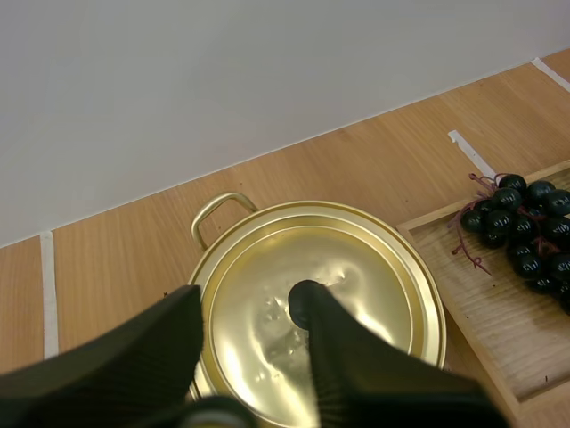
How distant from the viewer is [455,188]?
13.81 inches

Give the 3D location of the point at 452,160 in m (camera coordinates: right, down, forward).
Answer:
(0.173, -0.054, 0.369)

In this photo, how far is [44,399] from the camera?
53mm

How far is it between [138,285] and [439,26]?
38.5 centimetres

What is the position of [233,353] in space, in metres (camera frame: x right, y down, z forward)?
(-0.037, 0.090, 0.220)

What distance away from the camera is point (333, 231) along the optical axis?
261 millimetres

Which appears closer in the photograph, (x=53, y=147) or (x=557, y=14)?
(x=53, y=147)

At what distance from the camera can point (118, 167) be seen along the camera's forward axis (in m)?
0.33

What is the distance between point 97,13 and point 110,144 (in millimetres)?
114

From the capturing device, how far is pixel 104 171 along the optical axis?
0.33 meters

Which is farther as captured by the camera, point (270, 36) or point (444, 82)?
point (444, 82)

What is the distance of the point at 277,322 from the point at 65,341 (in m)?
0.21

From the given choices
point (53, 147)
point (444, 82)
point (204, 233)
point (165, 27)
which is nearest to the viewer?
point (165, 27)

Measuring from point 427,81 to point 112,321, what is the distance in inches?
16.32

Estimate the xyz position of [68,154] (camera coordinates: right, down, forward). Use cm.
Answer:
(-19.4, -4.9, 29.8)

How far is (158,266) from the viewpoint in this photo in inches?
13.11

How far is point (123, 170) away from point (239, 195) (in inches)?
5.74

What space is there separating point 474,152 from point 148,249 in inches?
14.02

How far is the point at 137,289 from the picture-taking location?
0.32 metres

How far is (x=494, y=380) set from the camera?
0.787 feet

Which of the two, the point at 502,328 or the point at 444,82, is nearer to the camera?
the point at 502,328

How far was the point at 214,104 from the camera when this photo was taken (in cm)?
31.4

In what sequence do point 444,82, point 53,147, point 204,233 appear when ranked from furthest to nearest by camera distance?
point 444,82, point 204,233, point 53,147
